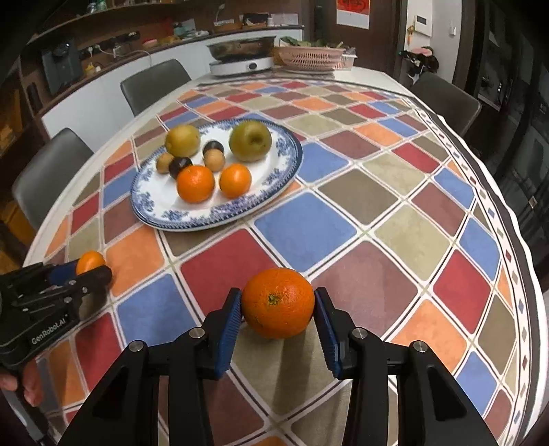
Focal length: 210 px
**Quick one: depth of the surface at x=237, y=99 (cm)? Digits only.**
40.4

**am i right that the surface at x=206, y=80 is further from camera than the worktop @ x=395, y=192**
yes

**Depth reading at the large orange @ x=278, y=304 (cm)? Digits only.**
10.0

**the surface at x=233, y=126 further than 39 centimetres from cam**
no

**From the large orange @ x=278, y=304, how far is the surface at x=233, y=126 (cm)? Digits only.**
28.4

